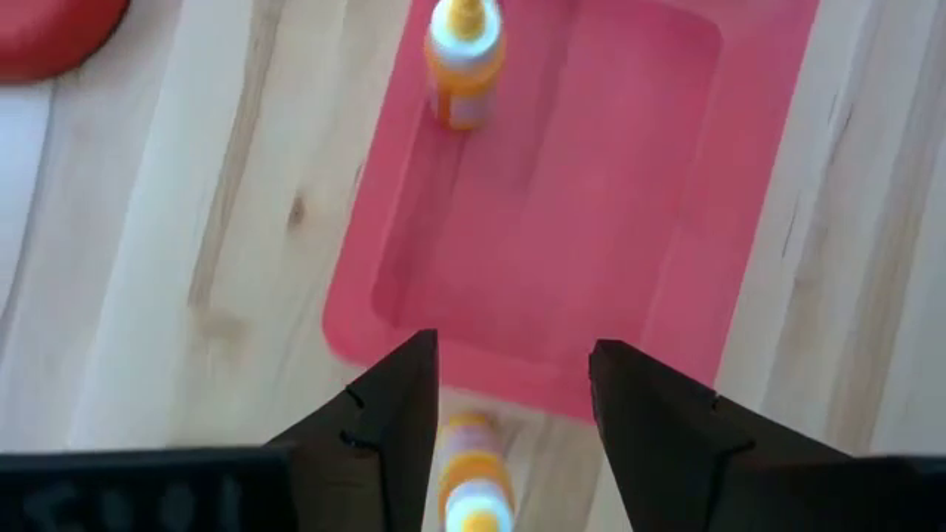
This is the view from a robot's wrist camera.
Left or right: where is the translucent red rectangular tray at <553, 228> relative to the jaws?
Right.
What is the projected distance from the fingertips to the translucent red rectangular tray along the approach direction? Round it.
18 centimetres.
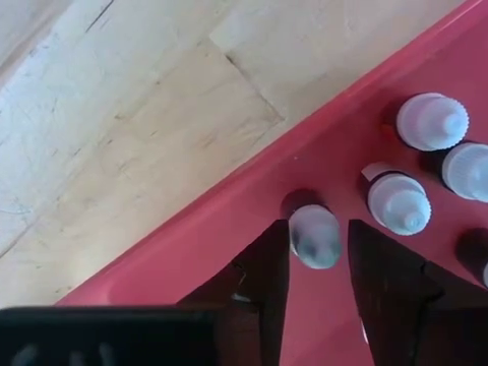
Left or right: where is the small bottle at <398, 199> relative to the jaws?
Right.
